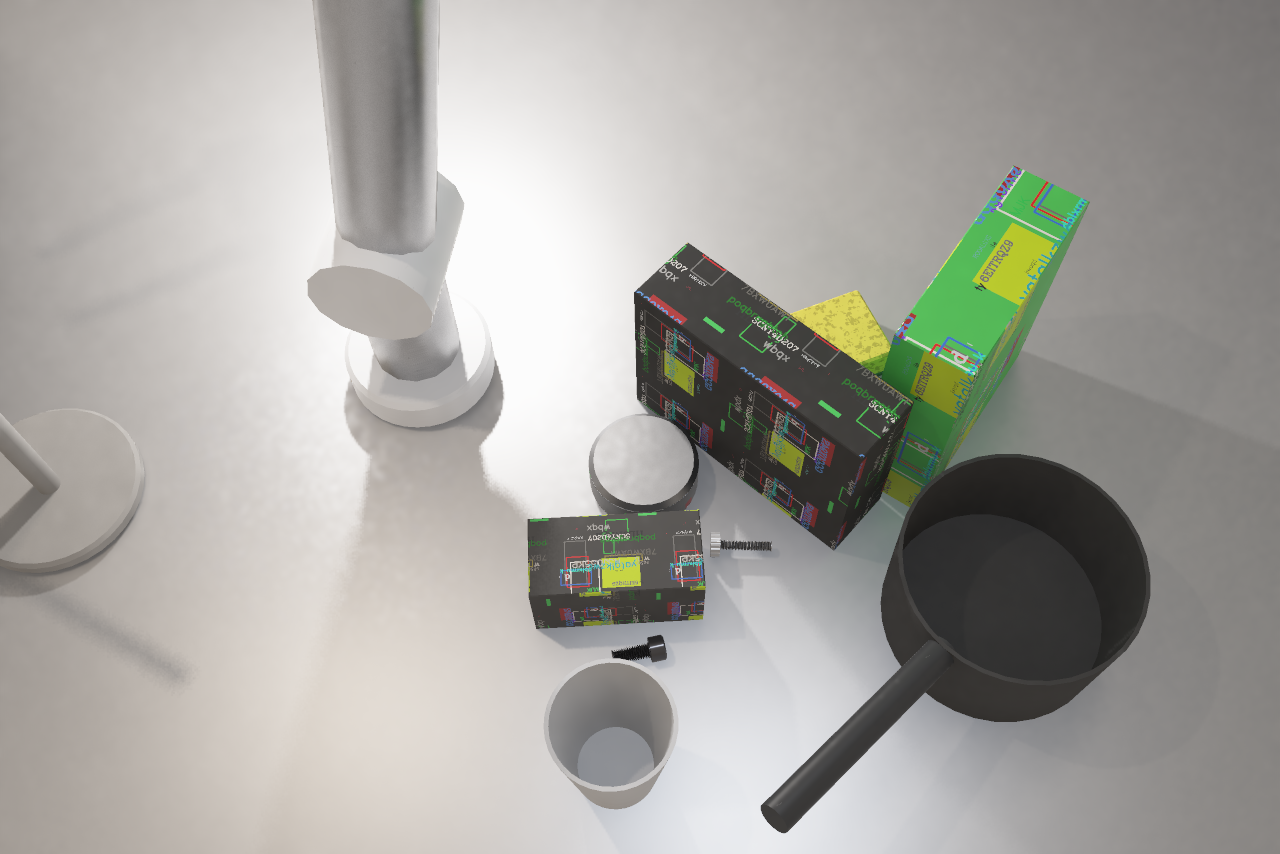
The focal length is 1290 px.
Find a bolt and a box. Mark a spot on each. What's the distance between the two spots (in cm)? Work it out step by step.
Bolt: at (737, 545), depth ≈ 97.9 cm
Box: at (616, 569), depth ≈ 91.2 cm
Offset in the image plane ≈ 9.1 cm
Depth offset = 97.9 − 91.2 = 6.7 cm
Straight-line distance = √(offset in the image plane² + depth offset²) = √(9.1² + 6.7²) = 11.3 cm
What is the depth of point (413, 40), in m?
0.71
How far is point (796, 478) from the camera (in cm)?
94.5
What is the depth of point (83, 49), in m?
1.25
